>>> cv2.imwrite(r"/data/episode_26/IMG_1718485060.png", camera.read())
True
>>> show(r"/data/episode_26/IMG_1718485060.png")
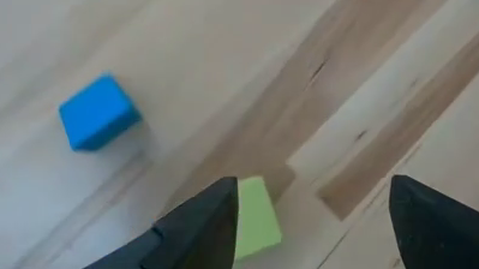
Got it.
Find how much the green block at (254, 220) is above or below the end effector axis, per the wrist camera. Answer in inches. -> 1.8 down
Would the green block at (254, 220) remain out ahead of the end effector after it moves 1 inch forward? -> Yes.
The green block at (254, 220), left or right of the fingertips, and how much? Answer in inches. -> 0.9 left
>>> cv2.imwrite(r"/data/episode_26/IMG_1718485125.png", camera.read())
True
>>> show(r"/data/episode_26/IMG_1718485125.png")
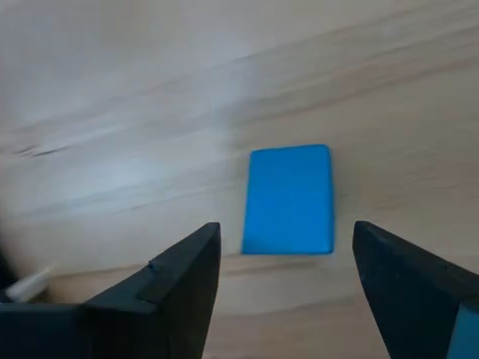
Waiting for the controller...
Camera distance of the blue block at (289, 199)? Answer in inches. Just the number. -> 4.4
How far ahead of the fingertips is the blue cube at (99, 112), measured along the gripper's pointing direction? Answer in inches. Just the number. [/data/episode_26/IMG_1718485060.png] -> 2.7
